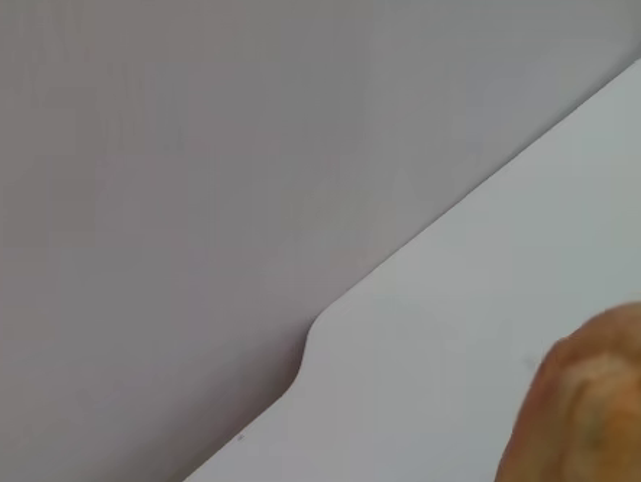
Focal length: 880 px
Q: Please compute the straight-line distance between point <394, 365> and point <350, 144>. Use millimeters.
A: 107 mm.
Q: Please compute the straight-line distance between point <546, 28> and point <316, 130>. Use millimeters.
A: 202 mm.
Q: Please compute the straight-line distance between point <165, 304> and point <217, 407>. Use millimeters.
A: 75 mm.
